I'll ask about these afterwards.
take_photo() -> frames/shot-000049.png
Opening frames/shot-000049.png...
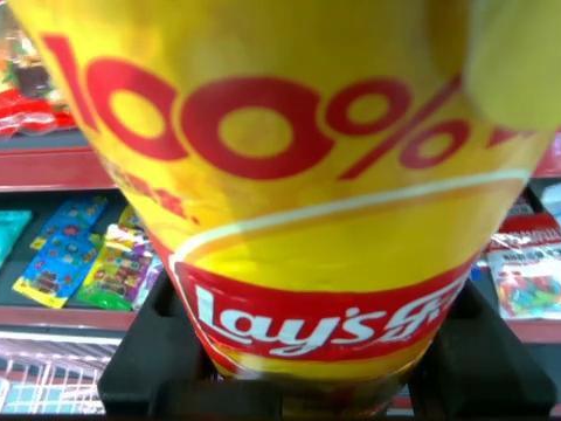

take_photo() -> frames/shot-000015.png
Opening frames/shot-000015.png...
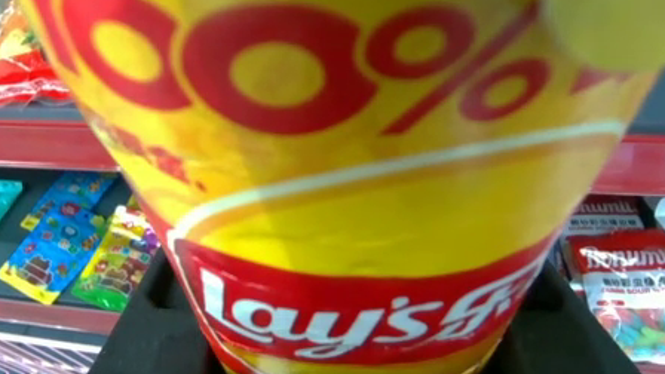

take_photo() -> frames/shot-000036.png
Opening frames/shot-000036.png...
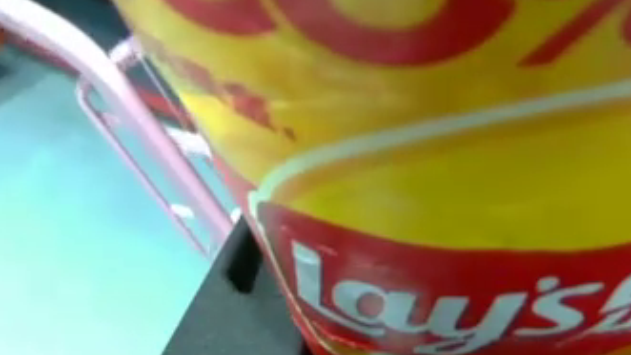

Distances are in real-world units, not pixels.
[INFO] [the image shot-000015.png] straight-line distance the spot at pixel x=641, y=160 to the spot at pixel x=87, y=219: 75 centimeters
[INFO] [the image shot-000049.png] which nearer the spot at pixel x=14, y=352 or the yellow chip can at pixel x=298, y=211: The yellow chip can at pixel x=298, y=211
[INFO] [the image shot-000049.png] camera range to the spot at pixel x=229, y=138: 4 centimeters
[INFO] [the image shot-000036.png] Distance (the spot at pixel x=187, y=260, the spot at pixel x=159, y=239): 10 centimeters
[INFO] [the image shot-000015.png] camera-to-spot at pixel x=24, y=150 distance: 35 centimeters
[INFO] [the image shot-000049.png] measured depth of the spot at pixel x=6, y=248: 75 centimeters
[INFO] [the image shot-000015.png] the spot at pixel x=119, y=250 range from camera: 72 centimeters
